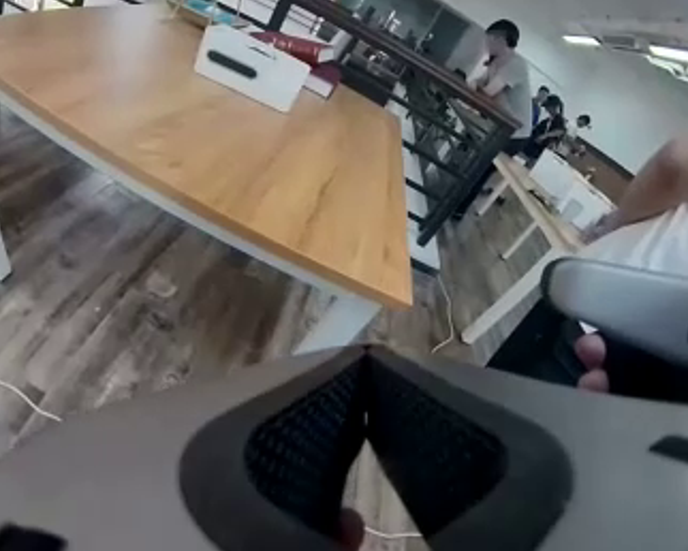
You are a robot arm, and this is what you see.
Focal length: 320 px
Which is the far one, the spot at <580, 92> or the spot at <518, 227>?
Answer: The spot at <580, 92>, it's more distant.
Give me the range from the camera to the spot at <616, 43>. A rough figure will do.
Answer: Estimated at 3.0 meters.
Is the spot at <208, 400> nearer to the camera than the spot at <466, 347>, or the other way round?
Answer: The closer one is the spot at <208, 400>.
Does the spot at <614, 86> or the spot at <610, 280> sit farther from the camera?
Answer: The spot at <614, 86> is deeper.
